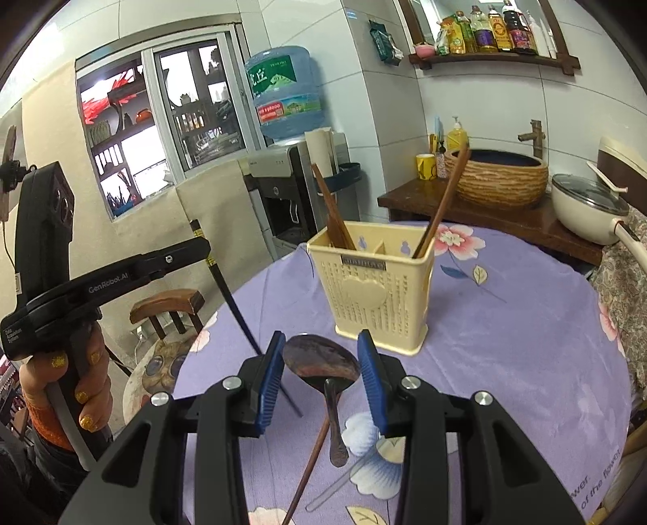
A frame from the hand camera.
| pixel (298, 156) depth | 78.5 cm |
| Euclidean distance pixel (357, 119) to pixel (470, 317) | 81.0 cm |
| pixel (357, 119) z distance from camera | 80.0 cm |
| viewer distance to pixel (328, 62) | 70.4 cm |
